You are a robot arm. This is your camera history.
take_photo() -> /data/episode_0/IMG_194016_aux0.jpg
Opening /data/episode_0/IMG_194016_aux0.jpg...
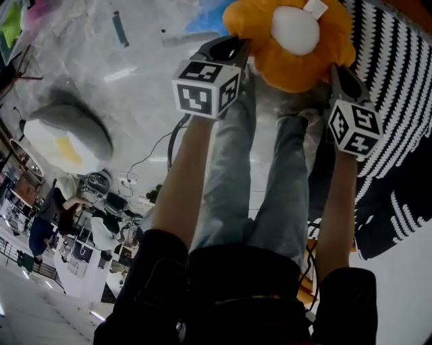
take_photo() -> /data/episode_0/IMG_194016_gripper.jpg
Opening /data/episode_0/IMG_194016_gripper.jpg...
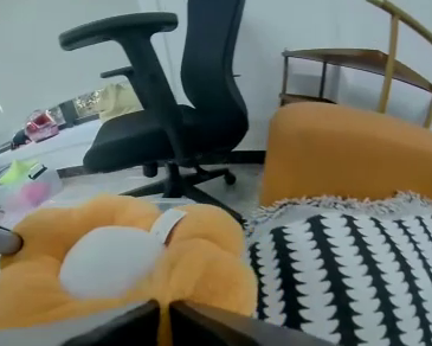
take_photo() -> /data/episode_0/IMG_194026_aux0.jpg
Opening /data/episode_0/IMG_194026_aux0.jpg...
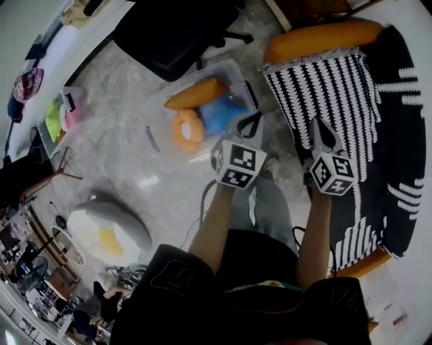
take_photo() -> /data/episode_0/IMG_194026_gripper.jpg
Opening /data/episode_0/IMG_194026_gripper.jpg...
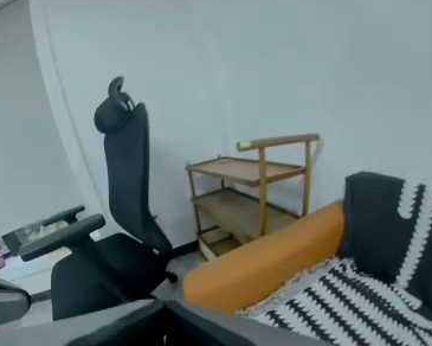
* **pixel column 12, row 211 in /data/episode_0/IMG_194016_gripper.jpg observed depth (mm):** 876
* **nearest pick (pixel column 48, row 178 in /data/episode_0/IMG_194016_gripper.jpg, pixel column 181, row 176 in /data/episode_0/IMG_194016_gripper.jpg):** pixel column 181, row 176 in /data/episode_0/IMG_194016_gripper.jpg
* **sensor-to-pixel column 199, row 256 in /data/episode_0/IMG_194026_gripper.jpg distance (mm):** 1176
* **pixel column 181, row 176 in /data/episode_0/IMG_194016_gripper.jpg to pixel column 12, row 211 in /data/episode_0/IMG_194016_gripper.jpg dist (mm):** 1540
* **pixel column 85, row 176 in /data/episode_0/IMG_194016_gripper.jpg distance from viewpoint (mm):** 1282
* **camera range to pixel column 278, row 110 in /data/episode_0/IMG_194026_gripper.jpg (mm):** 825
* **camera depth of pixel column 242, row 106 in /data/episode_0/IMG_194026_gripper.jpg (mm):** 1025
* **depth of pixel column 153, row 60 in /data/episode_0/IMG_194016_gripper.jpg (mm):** 383
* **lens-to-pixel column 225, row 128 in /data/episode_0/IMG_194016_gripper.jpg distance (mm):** 555
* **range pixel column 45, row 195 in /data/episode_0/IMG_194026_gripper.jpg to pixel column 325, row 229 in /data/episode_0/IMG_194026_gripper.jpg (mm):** 1592
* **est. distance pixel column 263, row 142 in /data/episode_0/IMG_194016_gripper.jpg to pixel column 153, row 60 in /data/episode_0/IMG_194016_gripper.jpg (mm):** 970
